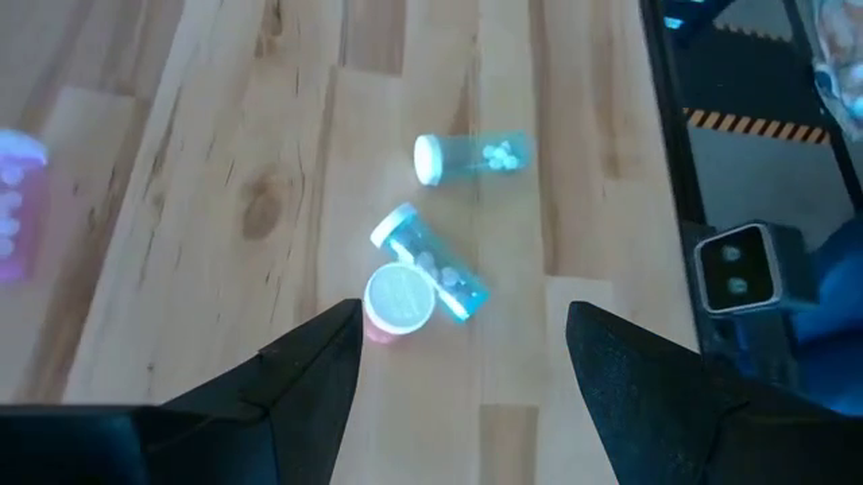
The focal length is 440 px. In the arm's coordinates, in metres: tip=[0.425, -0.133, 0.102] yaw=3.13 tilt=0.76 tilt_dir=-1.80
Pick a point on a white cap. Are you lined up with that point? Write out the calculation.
White cap: pixel (399, 291)
Spot straight below the gripper: (408, 371)
Gap right in the image ≈ -0.012 m
Gap up in the image ≈ 0.023 m
Image right, in the arm's axes = (cos(yaw), sin(yaw)) = (cos(3.13), sin(3.13)) = (-1.000, 0.012)
Image up, in the arm's axes = (-sin(yaw), cos(yaw)) = (-0.012, -1.000)
Move = gap right × image right + gap up × image up = -0.012 × (-1.000, 0.012) + 0.023 × (-0.012, -1.000) = (0.012, -0.023) m
New position = tip + move = (0.425, -0.133) + (0.012, -0.023) = (0.437, -0.156) m
Distance to move = √(0.012² + (-0.023)²) = 0.026 m
Lined up (within 0.02 m)? 0.026 ≥ 0.02, so no
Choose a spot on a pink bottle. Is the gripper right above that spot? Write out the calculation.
Pink bottle: pixel (22, 150)
Spot straight below the gripper: (408, 371)
Gap right in the image ≈ -0.179 m
Gap up in the image ≈ 0.089 m
Image right, in the arm's axes = (cos(yaw), sin(yaw)) = (cos(3.13), sin(3.13)) = (-1.000, 0.012)
Image up, in the arm's axes = (-sin(yaw), cos(yaw)) = (-0.012, -1.000)
Move = gap right × image right + gap up × image up = -0.179 × (-1.000, 0.012) + 0.089 × (-0.012, -1.000) = (0.178, -0.091) m
New position = tip + move = (0.425, -0.133) + (0.178, -0.091) = (0.603, -0.224) m
Distance to move = √(0.178² + (-0.091)²) = 0.200 m
Lined up (within 0.02 m)? 0.200 ≥ 0.02, so no
